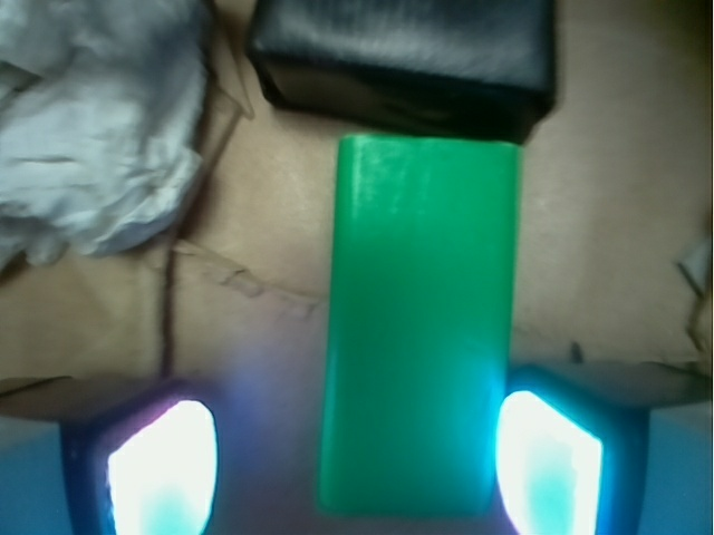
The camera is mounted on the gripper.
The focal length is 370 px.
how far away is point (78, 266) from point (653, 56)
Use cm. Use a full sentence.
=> The straight-line distance between point (653, 56) and point (78, 266) is 14.6 cm.
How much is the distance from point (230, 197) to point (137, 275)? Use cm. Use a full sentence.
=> The real-world distance between point (230, 197) and point (137, 275) is approximately 2.8 cm.
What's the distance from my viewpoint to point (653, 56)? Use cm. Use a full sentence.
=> The range from the camera to point (653, 56) is 7.9 cm.
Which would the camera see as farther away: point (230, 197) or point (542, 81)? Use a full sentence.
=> Of point (230, 197) and point (542, 81), the one sitting further away is point (230, 197).
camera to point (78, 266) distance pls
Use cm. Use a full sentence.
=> Relative to the camera, point (78, 266) sits at a depth of 8.3 cm.
